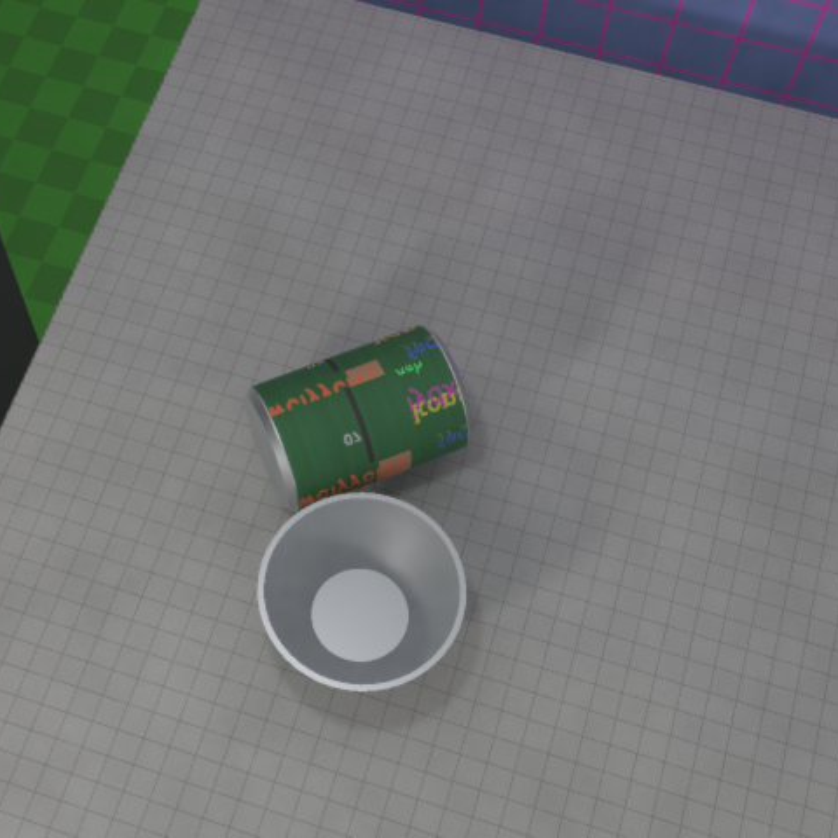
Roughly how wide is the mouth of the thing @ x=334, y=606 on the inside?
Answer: 0.102 meters
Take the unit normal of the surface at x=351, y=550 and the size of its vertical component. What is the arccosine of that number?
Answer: 58°
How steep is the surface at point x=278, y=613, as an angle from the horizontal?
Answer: 61°
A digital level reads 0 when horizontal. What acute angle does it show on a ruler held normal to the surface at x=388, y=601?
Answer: 90°
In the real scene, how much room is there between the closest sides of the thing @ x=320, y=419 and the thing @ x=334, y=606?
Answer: 0.007 meters
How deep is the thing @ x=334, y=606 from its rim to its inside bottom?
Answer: 0.042 meters
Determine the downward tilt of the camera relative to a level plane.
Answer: 64°
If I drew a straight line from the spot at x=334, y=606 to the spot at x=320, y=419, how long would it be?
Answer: 0.105 meters
